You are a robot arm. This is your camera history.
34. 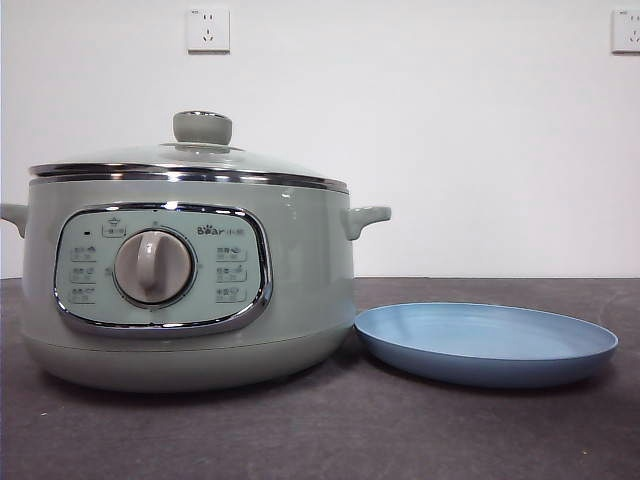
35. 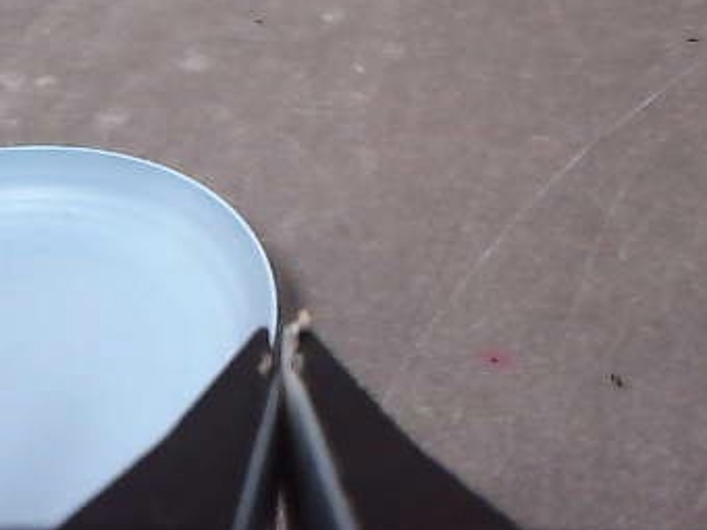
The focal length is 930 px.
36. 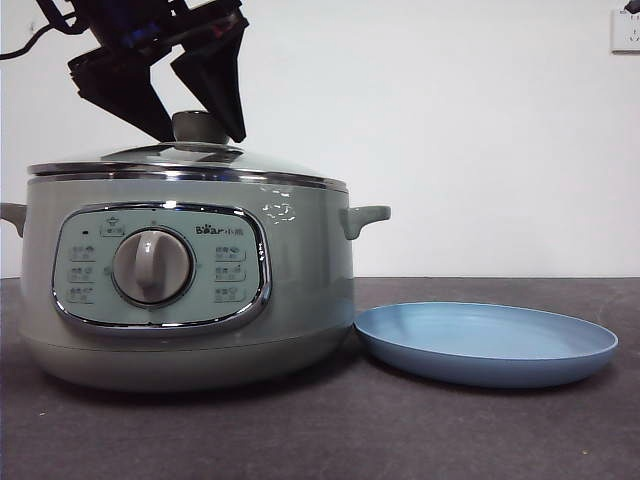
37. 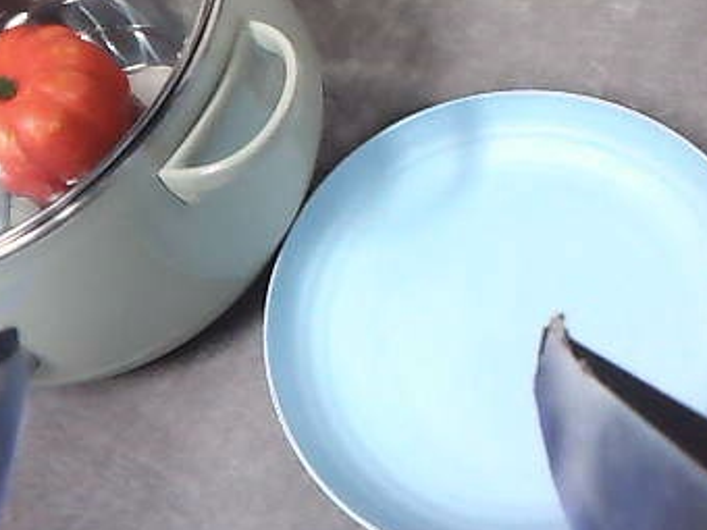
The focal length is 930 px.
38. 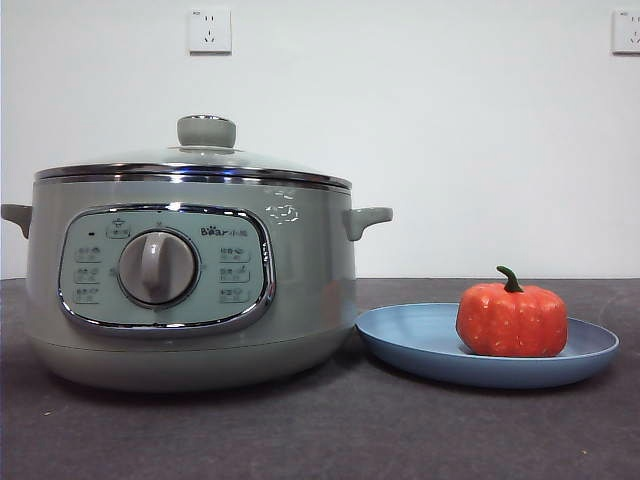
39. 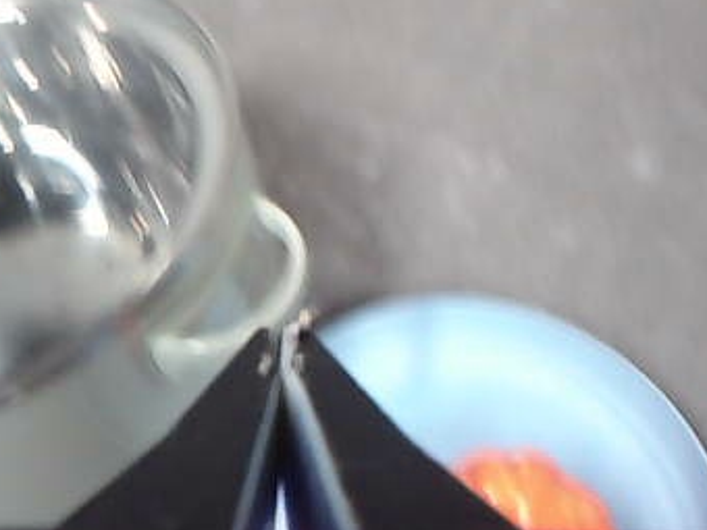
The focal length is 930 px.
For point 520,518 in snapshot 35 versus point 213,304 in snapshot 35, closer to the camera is point 520,518 in snapshot 35.
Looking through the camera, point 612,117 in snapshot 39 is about 51.7 cm away.
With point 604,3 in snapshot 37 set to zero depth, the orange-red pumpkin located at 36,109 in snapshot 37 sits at -5.8 cm.
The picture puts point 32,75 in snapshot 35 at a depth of 45.5 cm.
